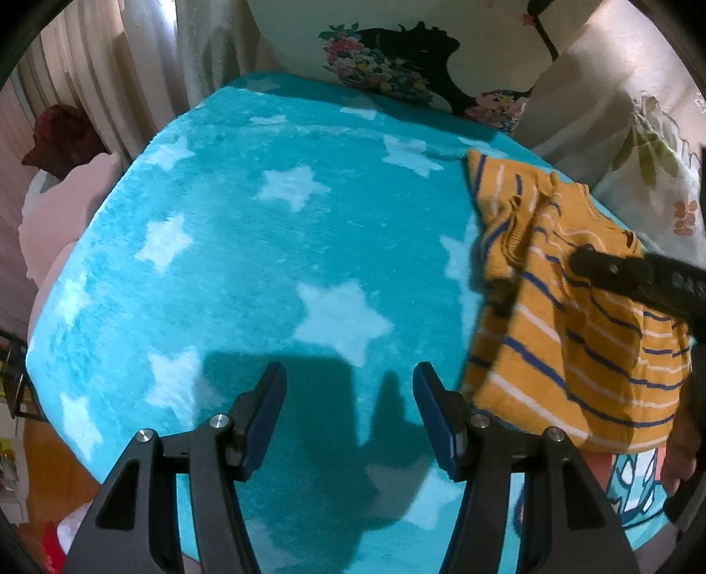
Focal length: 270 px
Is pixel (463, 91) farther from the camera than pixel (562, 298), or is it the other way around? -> Pixel (463, 91).
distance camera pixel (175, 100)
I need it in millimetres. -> 311 mm.
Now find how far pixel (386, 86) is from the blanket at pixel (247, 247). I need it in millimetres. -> 250 mm.
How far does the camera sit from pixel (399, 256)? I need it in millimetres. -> 185 mm.
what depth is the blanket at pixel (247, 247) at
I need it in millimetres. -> 177 mm.
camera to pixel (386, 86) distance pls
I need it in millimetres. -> 246 mm.
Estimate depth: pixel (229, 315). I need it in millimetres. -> 159 mm.
